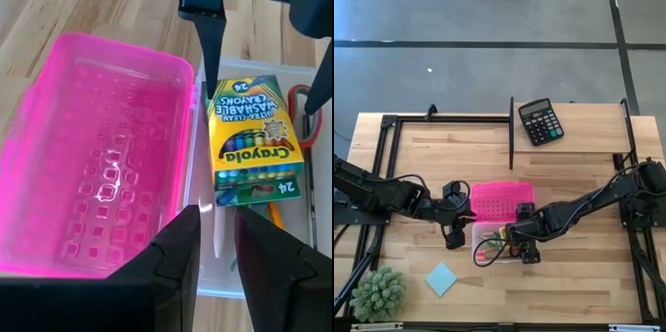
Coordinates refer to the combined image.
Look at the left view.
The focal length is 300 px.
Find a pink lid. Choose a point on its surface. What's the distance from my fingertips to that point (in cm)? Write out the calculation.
Where the fingertips would meet: at (222, 221), depth ≈ 11.0 cm
Pink lid: at (82, 166), depth ≈ 27.5 cm
Ahead = object depth - fingertip depth = 27.5 - 11.0 = 16.5 cm
Right of the fingertips ≈ -11.4 cm
Down from the fingertips ≈ -2.2 cm
Straight-line distance = sqrt(ahead^2 + right^2 + down^2) = sqrt(16.5^2 + (-11.4)^2 + (-2.2)^2) = 20.2 cm
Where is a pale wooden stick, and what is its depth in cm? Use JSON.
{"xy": [217, 236], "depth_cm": 25.5}
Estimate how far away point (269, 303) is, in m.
0.072
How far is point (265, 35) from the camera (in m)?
0.361
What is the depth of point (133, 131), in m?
0.292
